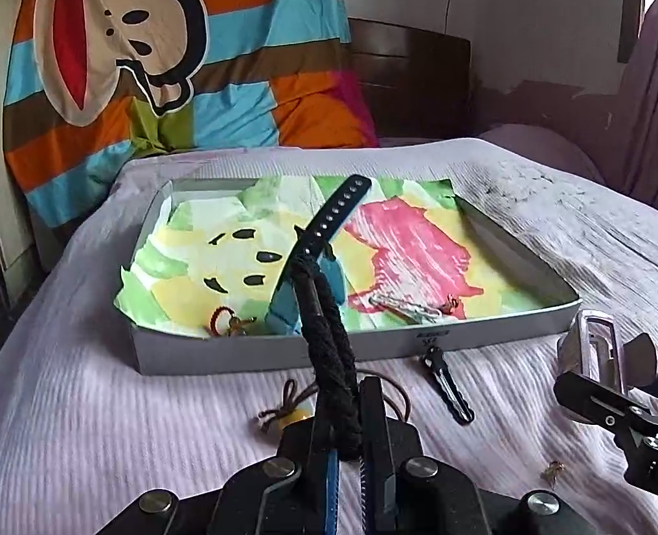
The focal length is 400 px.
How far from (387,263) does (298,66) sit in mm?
1224

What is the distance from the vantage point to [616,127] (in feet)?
3.20

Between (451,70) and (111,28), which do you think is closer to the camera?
(111,28)

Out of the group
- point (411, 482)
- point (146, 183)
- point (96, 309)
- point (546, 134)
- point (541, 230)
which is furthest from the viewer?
point (546, 134)

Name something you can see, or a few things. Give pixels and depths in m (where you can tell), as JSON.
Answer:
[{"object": "small black clip", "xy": [449, 387], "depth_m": 0.235}, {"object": "pink bedspread", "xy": [95, 433], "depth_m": 0.155}, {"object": "shallow grey tray", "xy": [361, 346]}, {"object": "blue-backed watch strap", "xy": [329, 223]}]

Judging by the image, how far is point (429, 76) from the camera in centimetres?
164.8

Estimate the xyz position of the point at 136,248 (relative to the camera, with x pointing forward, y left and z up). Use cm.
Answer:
(26.5, 14.0, 1.5)

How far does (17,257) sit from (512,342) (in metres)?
1.45

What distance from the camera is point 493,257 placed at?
40.3 centimetres

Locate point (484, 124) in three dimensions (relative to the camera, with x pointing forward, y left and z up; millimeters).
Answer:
(1686, -724, 680)

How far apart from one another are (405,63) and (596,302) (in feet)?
5.21

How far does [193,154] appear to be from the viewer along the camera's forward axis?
1075mm

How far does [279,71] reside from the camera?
1.30 m

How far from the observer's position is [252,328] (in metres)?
0.25

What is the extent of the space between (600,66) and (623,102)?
7.40 inches

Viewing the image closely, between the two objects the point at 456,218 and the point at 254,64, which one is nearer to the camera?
the point at 456,218

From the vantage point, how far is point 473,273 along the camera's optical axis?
371 millimetres

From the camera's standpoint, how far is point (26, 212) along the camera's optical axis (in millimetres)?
1078
